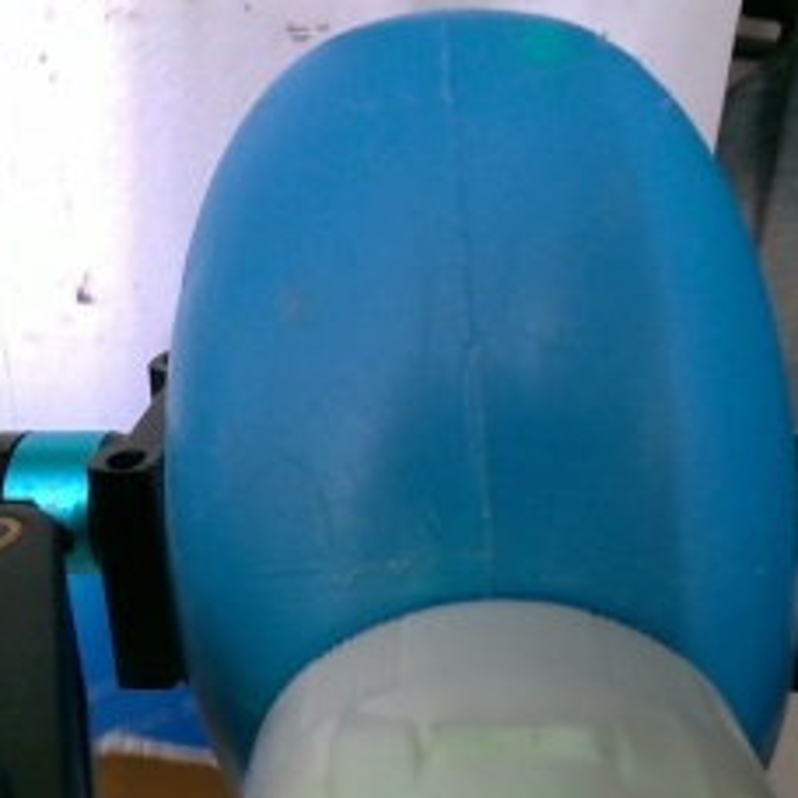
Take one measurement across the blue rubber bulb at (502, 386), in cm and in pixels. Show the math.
True size: about 6.1 cm
Opposite edges: (168, 397), (780, 377)
Apparent size = sqrt((780 - 168)^2 + (397 - 377)^2) = 612 px
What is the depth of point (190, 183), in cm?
31.5
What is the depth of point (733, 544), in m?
0.069
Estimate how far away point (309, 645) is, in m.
0.067
